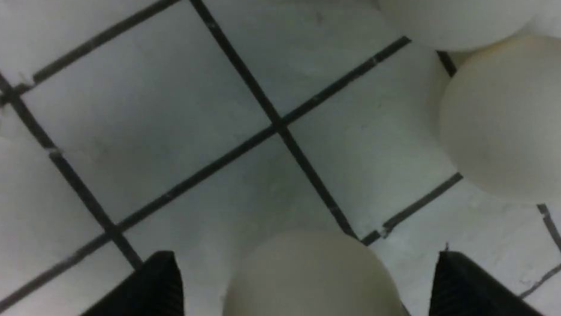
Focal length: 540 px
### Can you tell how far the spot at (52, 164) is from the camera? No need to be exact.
approx. 0.13 m

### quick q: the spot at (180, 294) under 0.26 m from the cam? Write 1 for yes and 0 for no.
1

